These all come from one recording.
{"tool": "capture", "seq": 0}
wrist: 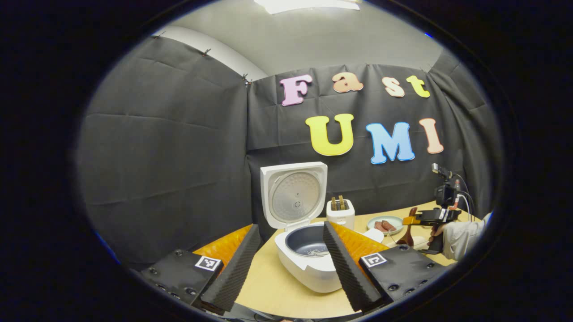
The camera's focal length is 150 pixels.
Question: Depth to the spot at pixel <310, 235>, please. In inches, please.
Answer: 19.4in

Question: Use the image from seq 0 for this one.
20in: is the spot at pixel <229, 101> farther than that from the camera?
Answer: Yes

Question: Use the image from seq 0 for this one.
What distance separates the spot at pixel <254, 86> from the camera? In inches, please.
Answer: 50.4in

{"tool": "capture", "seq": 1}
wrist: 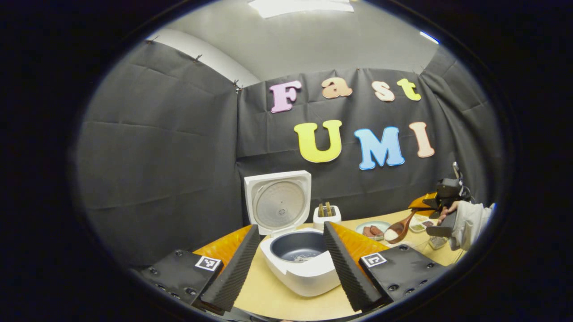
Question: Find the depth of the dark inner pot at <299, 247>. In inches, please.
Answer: 19.5in

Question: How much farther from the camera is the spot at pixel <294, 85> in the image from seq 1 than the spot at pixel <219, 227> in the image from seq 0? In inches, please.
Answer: 13.6in

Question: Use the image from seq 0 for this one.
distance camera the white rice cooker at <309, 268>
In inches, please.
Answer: 9.2in

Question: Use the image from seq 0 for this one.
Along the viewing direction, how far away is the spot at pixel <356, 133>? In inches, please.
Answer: 36.4in

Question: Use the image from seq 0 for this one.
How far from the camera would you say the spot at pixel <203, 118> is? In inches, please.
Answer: 32.0in

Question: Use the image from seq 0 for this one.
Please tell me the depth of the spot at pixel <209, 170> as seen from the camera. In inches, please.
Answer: 32.6in

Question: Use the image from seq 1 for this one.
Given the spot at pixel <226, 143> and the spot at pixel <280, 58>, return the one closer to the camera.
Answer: The spot at pixel <226, 143>

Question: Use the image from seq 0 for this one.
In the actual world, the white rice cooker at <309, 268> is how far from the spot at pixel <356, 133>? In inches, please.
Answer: 38.1in

